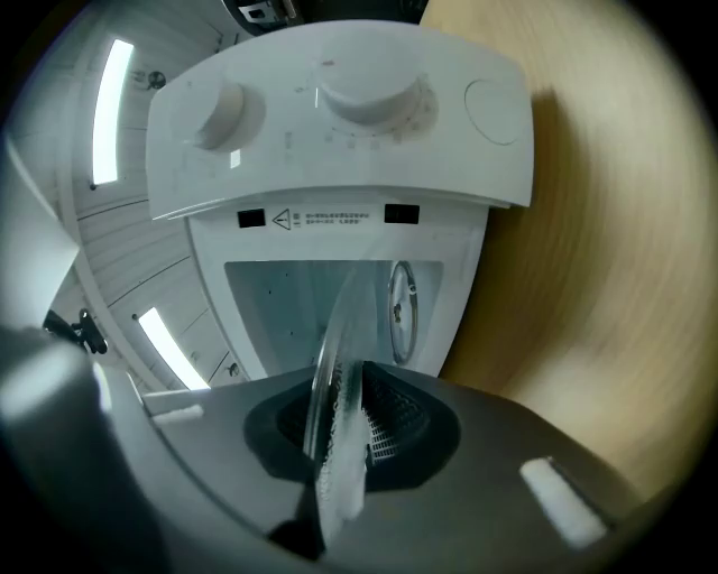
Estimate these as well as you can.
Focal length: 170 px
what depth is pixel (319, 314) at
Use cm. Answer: About 41.9 cm.
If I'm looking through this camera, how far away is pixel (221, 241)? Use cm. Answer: 10.0 cm.
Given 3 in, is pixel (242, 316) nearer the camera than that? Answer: No.
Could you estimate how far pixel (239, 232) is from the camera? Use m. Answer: It's 0.097 m away.
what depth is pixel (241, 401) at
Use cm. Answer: Approximately 5.3 cm.
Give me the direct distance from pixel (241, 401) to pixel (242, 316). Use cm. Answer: That's roughly 10.1 cm.
